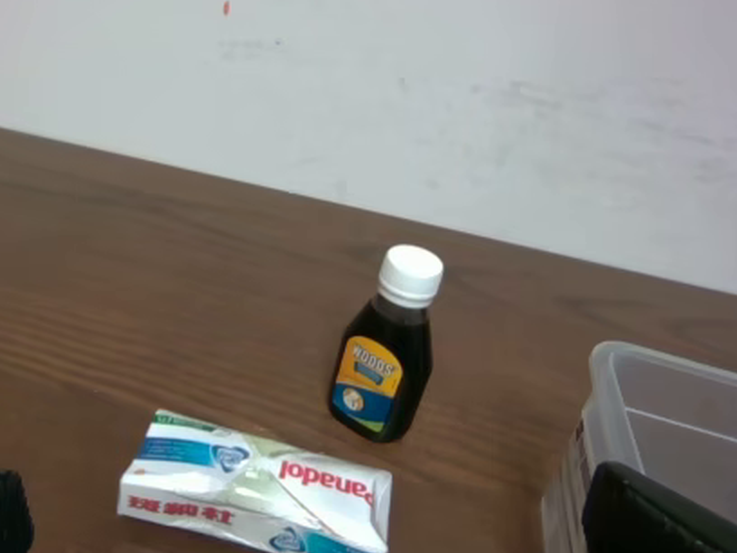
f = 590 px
Query: Out of the small dark bottle and the white cap located at (407, 279), which is the smaller object in actual size?
Result: white cap
Query: In camera-relative terms, what left/right, up/down and forward/back movement carries the white cap located at (407, 279) to the position of the small dark bottle located at (383, 369)? (in m) Positive means right and down and forward.
Result: -0.01, 0.05, 0.02
